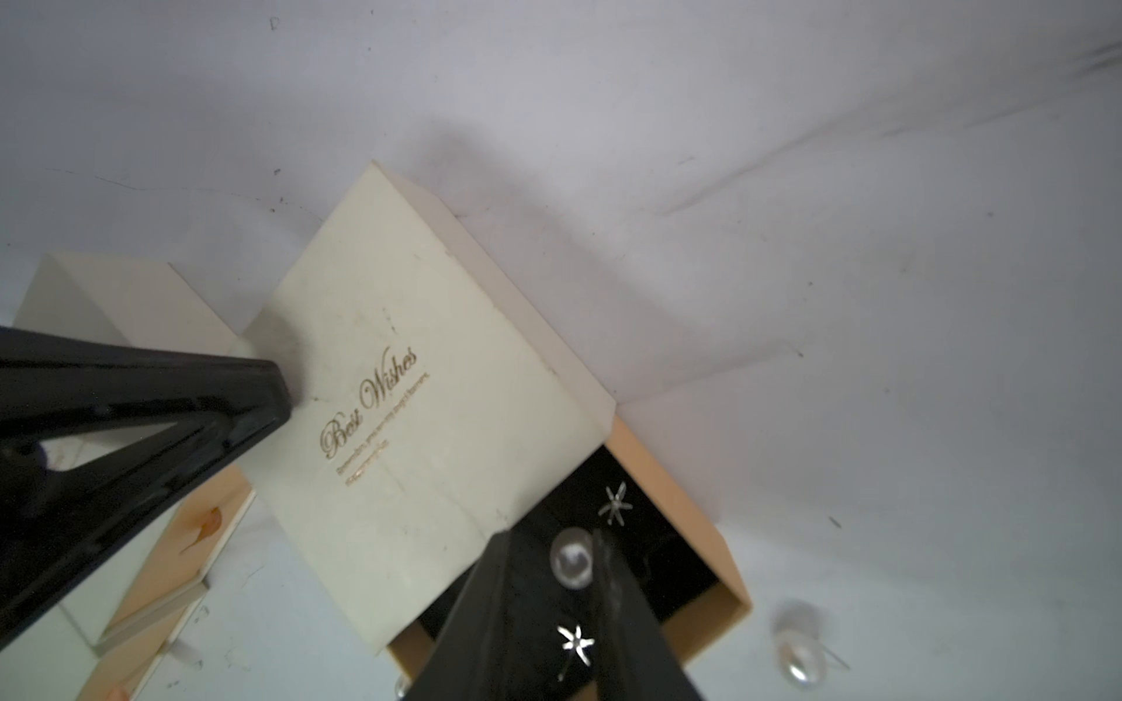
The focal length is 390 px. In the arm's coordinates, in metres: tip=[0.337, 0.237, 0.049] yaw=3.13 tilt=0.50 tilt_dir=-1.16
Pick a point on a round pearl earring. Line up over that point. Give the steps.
Round pearl earring: pixel (571, 558)
Going straight down, the gripper lands at: (562, 535)
Offset right in the picture: about 0.003 m
Offset up in the picture: about -0.004 m
Picture right, in the arm's axes = (cos(yaw), sin(yaw)) = (cos(3.13), sin(3.13)) = (-1.000, 0.012)
Picture up, in the arm's axes = (-sin(yaw), cos(yaw)) = (-0.012, -1.000)
Move = offset right * picture right + offset up * picture up = 0.003 * (-1.000, 0.012) + (-0.004) * (-0.012, -1.000) = (-0.003, 0.004) m
New position = tip + move = (0.337, 0.237) + (-0.003, 0.004) = (0.334, 0.241) m
Distance to move = sqrt((-0.003)^2 + 0.004^2) = 0.005 m
Lined up before moving (within 0.02 m)? 0.005 < 0.02, so yes
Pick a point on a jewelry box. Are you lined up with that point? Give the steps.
Jewelry box: pixel (425, 375)
Going straight down, the gripper lands at: (562, 535)
Offset right in the picture: about -0.034 m
Offset up in the picture: about 0.042 m
Picture right, in the arm's axes = (cos(yaw), sin(yaw)) = (cos(3.13), sin(3.13)) = (-1.000, 0.012)
Picture up, in the arm's axes = (-sin(yaw), cos(yaw)) = (-0.012, -1.000)
Move = offset right * picture right + offset up * picture up = -0.034 * (-1.000, 0.012) + 0.042 * (-0.012, -1.000) = (0.033, -0.042) m
New position = tip + move = (0.337, 0.237) + (0.033, -0.042) = (0.370, 0.195) m
Distance to move = sqrt(0.033^2 + (-0.042)^2) = 0.053 m
Lined up (within 0.02 m)? 0.053 >= 0.02, so no
